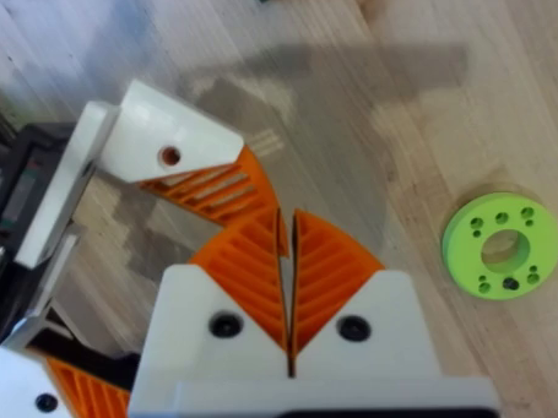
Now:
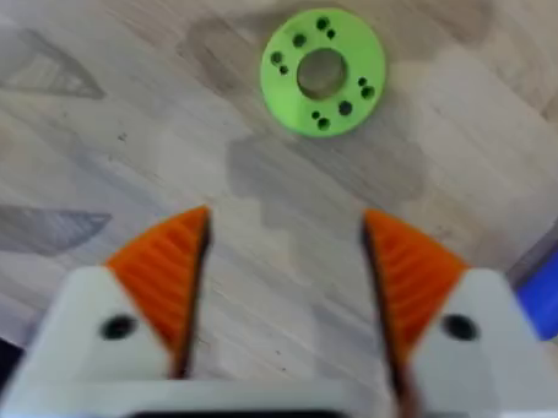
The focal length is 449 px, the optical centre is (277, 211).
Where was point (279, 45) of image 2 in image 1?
[483, 214]
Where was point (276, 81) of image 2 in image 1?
[465, 239]
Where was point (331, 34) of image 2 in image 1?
[529, 223]
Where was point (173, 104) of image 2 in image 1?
[360, 215]
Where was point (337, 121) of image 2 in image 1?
[496, 290]
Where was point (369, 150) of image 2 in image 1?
[500, 316]
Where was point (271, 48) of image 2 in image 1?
[476, 213]
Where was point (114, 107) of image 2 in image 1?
[308, 195]
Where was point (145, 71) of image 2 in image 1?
[351, 179]
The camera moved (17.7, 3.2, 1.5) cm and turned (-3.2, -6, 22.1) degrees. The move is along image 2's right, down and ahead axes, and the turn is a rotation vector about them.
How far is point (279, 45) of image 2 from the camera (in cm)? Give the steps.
Match in image 1: (483, 214)
Lens distortion: small
Corrected for the turn = (483, 214) rotated by (3.2, 6, -22.1) degrees = (523, 97)
Shift in x = 523 - 279 = 244 px
Pixels from centre = 523 - 277 = 246 px
Depth = (focal length * move right - pixels from centre * move ahead) / shift = (449 * 17.7 - 246 * 1.5) / 244 = (7947.3 - 369) / 244 = 7578.3 / 244 = 31.1 cm
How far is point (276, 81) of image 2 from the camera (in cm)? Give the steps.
Match in image 1: (465, 239)
Lens distortion: small
Corrected for the turn = (465, 239) rotated by (3.2, 6, -22.1) degrees = (514, 129)
Shift in x = 514 - 276 = 238 px
Pixels from centre = 514 - 277 = 237 px
Depth = (focal length * move right - pixels from centre * move ahead) / shift = (449 * 17.7 - 237 * 1.5) / 238 = (7947.3 - 355.5) / 238 = 7591.8 / 238 = 31.9 cm
